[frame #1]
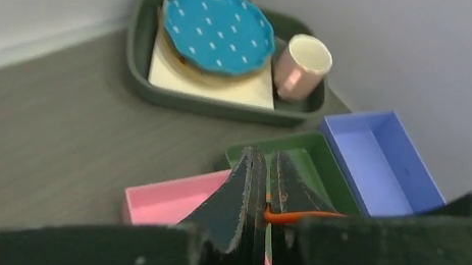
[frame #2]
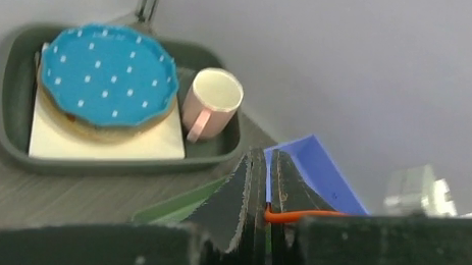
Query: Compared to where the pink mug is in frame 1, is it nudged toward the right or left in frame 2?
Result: Left.
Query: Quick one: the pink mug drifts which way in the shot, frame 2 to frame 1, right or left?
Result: Right.
